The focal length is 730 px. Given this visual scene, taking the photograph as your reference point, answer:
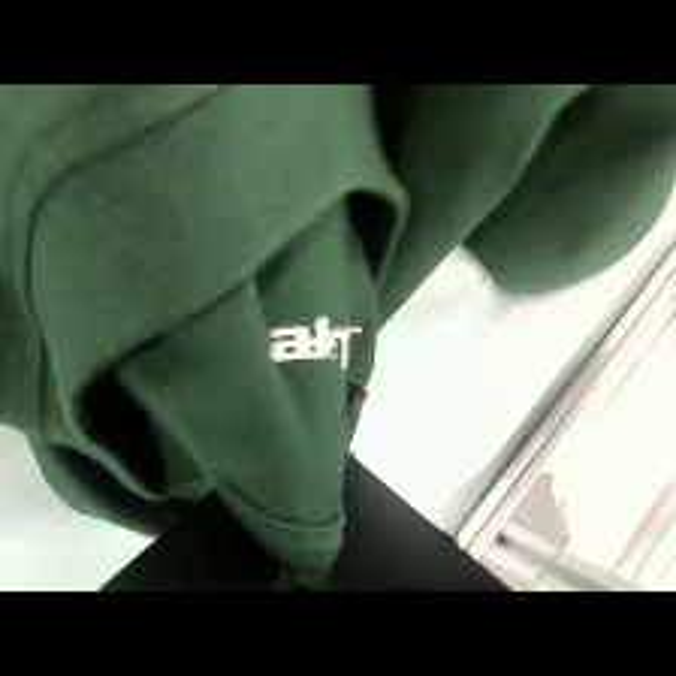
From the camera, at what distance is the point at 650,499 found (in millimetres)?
403

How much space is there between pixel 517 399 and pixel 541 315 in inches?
1.52

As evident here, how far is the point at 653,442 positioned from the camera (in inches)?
15.49

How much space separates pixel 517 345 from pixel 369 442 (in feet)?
0.283

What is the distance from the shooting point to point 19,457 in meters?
0.197

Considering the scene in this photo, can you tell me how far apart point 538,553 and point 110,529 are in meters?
0.183

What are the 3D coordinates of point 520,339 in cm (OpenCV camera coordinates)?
(8.9, -0.4, 31.3)

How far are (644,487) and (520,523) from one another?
4.57 inches

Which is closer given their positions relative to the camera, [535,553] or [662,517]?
[535,553]

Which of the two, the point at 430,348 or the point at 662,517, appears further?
the point at 662,517

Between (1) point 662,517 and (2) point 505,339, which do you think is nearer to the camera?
(2) point 505,339

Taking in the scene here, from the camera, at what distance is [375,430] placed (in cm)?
27.3

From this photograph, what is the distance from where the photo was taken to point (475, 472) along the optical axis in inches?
12.34

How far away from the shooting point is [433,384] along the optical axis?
11.31 inches

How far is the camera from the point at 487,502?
12.53 inches

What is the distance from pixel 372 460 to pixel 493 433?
69 mm

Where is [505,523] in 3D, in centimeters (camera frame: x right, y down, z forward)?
(8.4, 7.7, 32.1)

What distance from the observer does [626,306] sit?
35.8cm

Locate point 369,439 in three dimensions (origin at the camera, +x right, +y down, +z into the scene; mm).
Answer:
(20, 34, 272)

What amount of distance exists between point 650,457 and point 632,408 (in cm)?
3.9

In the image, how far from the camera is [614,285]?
1.140 ft
